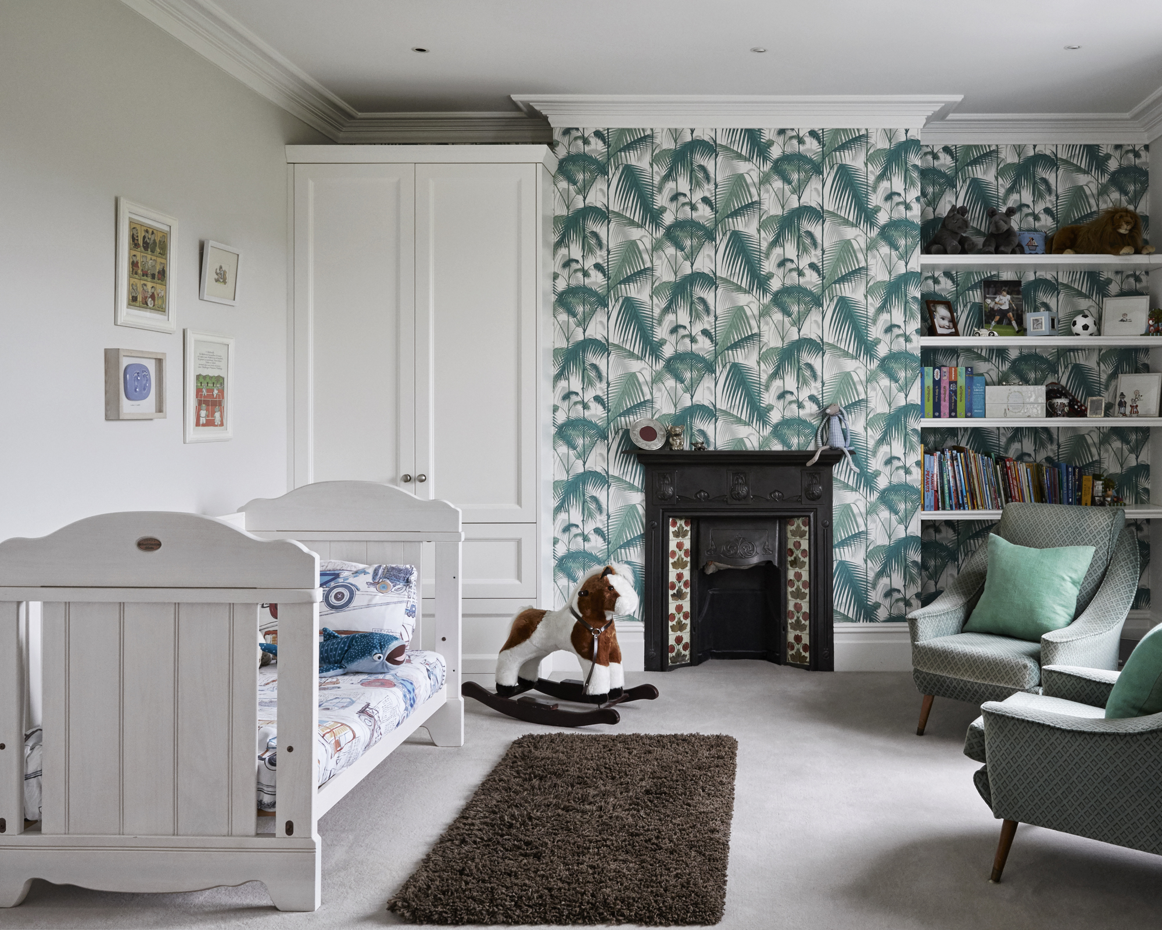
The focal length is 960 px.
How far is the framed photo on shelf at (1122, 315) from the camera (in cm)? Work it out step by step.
Edge pixels: (1102, 315), (1148, 315)
Real size: about 21.7 cm
Apparent size = 1148 - 1102 = 46 px
Distance = focal length * real size / apparent size = 960 * 21.7 / 46 = 452.9 cm
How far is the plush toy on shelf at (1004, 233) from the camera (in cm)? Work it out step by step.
Edge pixels: (1008, 207), (1008, 253)
Real size: about 22.2 cm
Apparent size = 253 - 207 = 46 px
Distance = focal length * real size / apparent size = 960 * 22.2 / 46 = 463.3 cm
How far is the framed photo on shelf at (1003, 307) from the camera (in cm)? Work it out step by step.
Edge pixels: (1003, 279), (1003, 335)
Real size: about 27.0 cm
Apparent size = 335 - 279 = 56 px
Distance = focal length * real size / apparent size = 960 * 27.0 / 56 = 462.9 cm
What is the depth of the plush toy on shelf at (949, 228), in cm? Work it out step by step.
Edge pixels: (923, 249), (977, 249)
Real size: about 25.4 cm
Apparent size = 977 - 923 = 54 px
Distance = focal length * real size / apparent size = 960 * 25.4 / 54 = 451.6 cm
